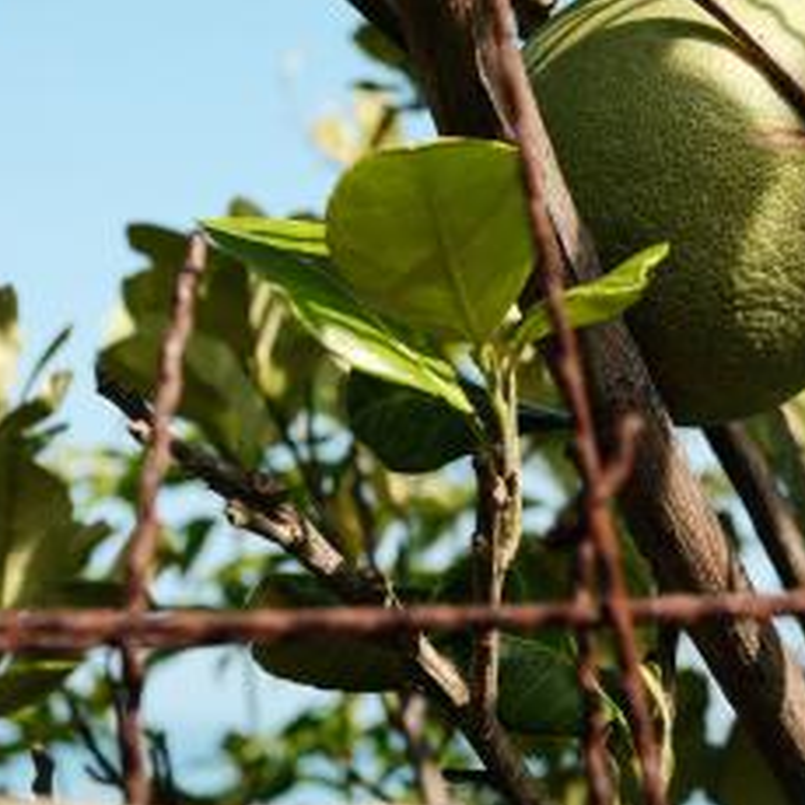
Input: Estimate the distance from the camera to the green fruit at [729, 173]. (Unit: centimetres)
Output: 121.7 centimeters
